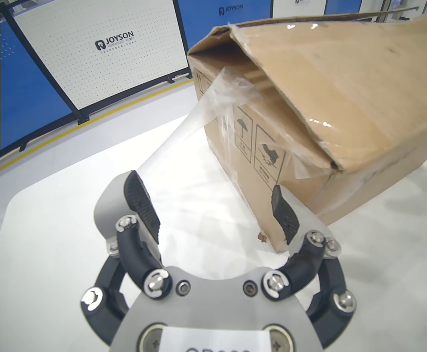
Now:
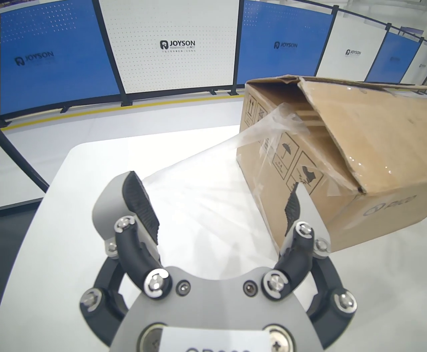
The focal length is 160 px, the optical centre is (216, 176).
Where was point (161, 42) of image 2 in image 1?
[96, 43]
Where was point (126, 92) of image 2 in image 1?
[78, 108]
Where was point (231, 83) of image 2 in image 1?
[185, 65]
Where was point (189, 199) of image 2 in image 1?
hidden
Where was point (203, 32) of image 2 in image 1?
[138, 18]
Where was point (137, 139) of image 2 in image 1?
[72, 167]
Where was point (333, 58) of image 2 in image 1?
[283, 10]
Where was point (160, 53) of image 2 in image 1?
[100, 55]
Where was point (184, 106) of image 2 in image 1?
[145, 104]
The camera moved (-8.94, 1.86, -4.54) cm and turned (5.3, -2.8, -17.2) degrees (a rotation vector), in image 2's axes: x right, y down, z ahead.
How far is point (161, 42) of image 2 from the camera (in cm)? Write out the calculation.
Match in image 1: (96, 43)
Lens distortion: too large to triangulate
Estimated depth ≈ 180.8 cm
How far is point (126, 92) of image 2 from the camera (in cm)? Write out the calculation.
Match in image 1: (78, 108)
Lens distortion: too large to triangulate
Estimated depth ≈ 202.8 cm
